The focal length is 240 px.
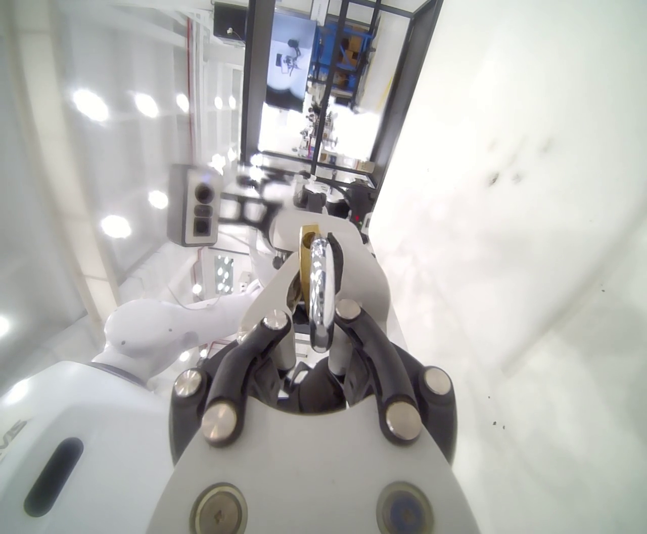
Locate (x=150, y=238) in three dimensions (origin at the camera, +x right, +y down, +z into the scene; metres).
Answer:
(-3.009, -0.296, 4.169)

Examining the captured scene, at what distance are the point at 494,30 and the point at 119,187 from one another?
14.767ft

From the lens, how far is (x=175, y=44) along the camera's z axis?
3611 mm

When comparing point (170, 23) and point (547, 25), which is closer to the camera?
point (547, 25)

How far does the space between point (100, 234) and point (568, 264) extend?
14.874ft

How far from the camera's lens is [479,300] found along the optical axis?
200mm

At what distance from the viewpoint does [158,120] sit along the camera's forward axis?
3.759 meters

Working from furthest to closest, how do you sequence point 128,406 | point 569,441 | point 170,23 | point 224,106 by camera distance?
point 224,106
point 170,23
point 128,406
point 569,441

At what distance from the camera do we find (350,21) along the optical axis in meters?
2.843

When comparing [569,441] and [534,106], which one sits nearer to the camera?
[569,441]

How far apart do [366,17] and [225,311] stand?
3780 millimetres

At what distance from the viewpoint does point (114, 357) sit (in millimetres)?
351

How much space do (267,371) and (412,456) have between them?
0.150 ft

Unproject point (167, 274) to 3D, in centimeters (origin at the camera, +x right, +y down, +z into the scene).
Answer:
(-287.3, 35.1, 443.0)

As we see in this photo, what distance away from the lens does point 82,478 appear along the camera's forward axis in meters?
0.197

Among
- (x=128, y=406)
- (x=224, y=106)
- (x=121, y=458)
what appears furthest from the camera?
(x=224, y=106)

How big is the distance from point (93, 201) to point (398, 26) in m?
4.142

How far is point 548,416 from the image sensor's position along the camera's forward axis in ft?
0.424

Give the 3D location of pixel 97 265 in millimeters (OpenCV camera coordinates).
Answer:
(-3141, 132, 3241)

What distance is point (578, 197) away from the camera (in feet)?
0.437

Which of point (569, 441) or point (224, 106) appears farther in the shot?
point (224, 106)

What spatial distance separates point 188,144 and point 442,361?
18.013 feet

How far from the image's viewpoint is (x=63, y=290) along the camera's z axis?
3283mm
